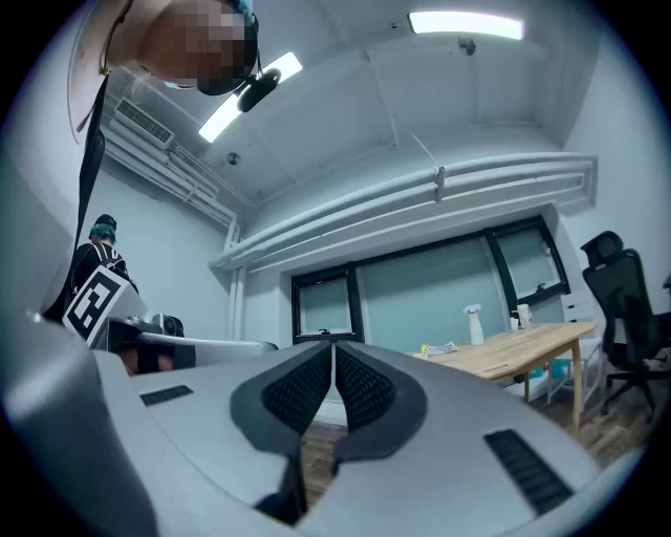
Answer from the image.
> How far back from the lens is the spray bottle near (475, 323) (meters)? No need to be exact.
~0.88 m.
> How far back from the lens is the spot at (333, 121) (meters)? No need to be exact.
~1.54 m.
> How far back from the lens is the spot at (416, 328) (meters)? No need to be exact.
~1.47 m.
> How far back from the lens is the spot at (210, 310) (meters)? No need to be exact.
~1.83 m.
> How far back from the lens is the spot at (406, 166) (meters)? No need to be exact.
~1.60 m.
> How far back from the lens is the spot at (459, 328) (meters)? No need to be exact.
~1.29 m.
